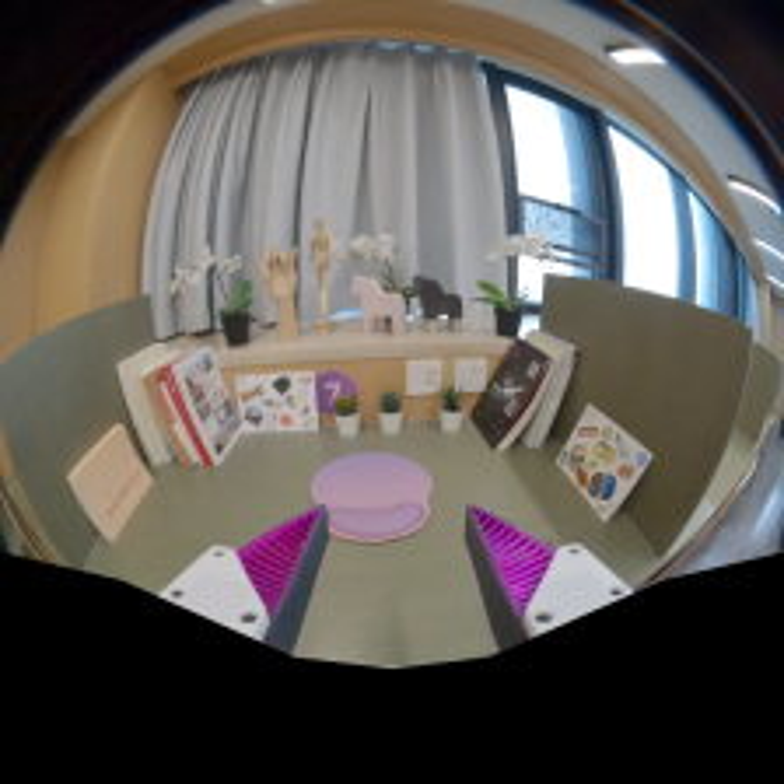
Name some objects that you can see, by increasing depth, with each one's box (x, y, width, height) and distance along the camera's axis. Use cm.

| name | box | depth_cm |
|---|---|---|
| book | [556, 402, 98, 120] | 47.0 |
| purple round card | [312, 452, 122, 90] | 53.5 |
| book | [116, 343, 62, 123] | 54.8 |
| book | [161, 346, 81, 120] | 57.1 |
| book | [522, 329, 56, 119] | 58.7 |
| white orchid plant | [476, 231, 77, 81] | 60.4 |
| book | [472, 340, 81, 112] | 65.6 |
| wooden mannequin figure | [259, 245, 39, 98] | 68.9 |
| small potted plant | [332, 396, 28, 42] | 72.1 |
| white orchid plant | [168, 245, 84, 73] | 72.5 |
| small potted plant | [378, 392, 24, 42] | 73.6 |
| small potted plant | [441, 385, 21, 49] | 73.6 |
| sticker sheet | [234, 371, 84, 63] | 73.8 |
| purple round card | [315, 371, 42, 45] | 74.4 |
| pink horse figurine | [350, 276, 56, 60] | 76.4 |
| wooden mannequin figure | [312, 217, 31, 112] | 76.5 |
| black horse figurine | [413, 276, 49, 46] | 77.1 |
| white orchid plant | [350, 234, 66, 67] | 78.1 |

